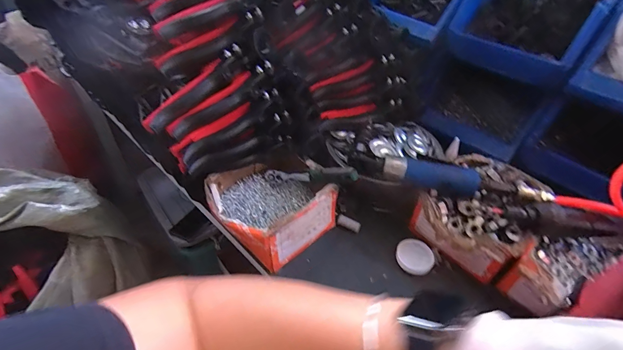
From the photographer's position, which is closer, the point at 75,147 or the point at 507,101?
the point at 507,101

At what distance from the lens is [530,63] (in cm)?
50.5

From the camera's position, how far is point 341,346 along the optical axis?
0.203 m

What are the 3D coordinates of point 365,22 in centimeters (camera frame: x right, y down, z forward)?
(8.2, -23.1, 50.0)

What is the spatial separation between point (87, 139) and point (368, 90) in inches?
41.57

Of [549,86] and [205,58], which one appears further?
[549,86]

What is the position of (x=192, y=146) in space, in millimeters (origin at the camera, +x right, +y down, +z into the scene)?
(-149, -36, 413)

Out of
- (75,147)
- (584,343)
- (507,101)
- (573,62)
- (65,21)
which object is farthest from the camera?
(75,147)

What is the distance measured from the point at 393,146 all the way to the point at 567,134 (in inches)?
14.27

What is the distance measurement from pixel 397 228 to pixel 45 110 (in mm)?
1103

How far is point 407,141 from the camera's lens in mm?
516

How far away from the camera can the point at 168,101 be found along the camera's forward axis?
0.417 m

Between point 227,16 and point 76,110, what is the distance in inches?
33.85

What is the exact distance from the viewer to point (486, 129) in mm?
637

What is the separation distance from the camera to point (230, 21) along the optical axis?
0.449 m

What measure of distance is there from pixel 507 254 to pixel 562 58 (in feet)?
1.007

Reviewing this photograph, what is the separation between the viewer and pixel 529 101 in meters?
0.590

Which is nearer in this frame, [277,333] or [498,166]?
[277,333]

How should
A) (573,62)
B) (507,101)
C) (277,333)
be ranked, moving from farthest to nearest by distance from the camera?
1. (507,101)
2. (573,62)
3. (277,333)

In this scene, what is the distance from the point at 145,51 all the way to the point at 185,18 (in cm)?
6.7

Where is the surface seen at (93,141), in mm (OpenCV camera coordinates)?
(-762, -118, 1156)

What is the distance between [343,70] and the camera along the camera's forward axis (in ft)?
1.712

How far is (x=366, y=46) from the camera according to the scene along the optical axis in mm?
508
